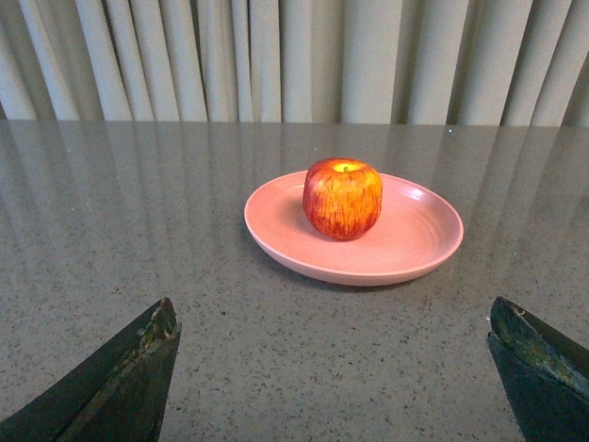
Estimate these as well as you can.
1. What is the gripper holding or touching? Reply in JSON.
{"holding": null, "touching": null}
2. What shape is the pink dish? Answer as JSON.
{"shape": "round"}
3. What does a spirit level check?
Whether a surface is level or plumb.
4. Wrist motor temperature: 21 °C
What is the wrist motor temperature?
The wrist motor temperature is 21 °C.
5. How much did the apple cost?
Can't tell from the photo.
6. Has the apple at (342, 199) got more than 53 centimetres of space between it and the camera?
No
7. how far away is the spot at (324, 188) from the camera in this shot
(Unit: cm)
30.9 centimetres
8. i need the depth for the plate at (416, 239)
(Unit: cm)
34.0 centimetres
